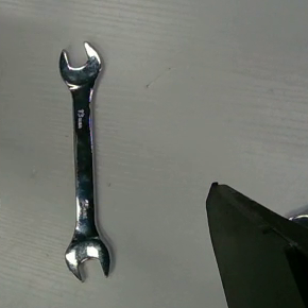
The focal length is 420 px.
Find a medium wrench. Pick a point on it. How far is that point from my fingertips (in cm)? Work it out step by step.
Where the fingertips would meet: pixel (99, 193), depth ≈ 14.9 cm
Medium wrench: pixel (83, 161), depth ≈ 27.7 cm
Forward = object depth - fingertip depth = 27.7 - 14.9 = 12.8 cm
Right of the fingertips ≈ -1.0 cm
Down from the fingertips ≈ -0.3 cm
Distance = √(forward² + right² + down²) = √(12.8² + (-1.0)² + (-0.3)²) = 12.8 cm
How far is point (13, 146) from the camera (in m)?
0.29
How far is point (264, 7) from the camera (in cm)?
24.9
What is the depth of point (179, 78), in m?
0.26
